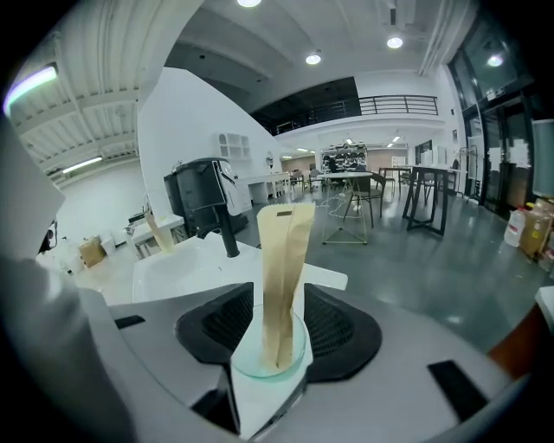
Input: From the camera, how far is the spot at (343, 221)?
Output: Close to 1780 mm.
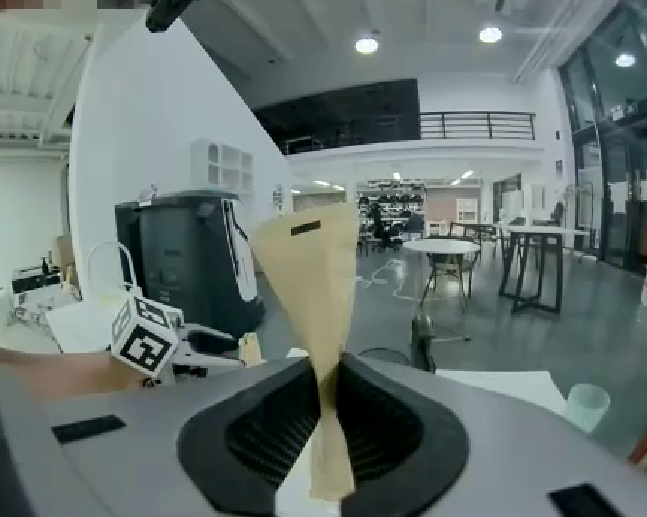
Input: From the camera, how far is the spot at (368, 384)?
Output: Close to 87 mm.
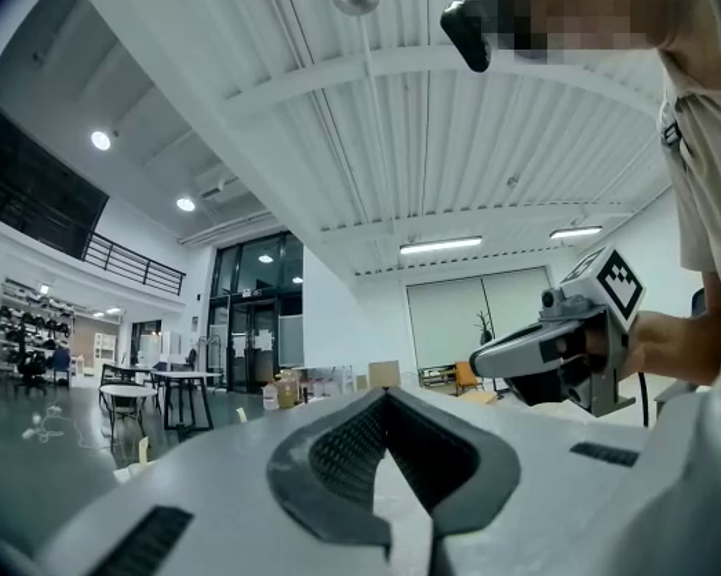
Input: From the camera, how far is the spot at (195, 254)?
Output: Close to 6324 mm.
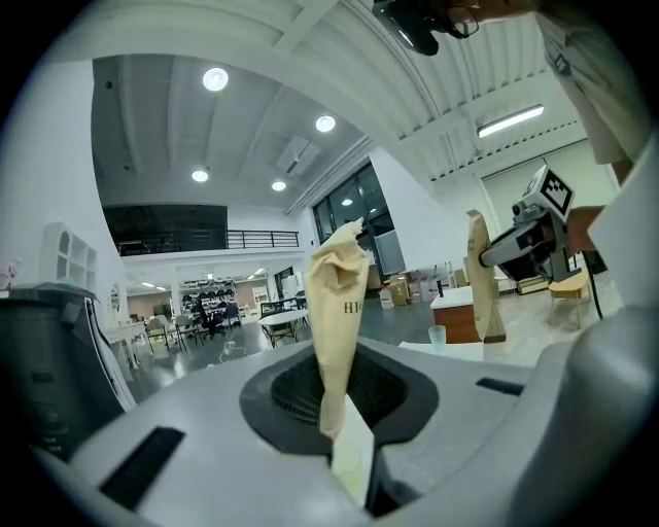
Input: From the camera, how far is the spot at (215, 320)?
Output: Close to 4185 mm.
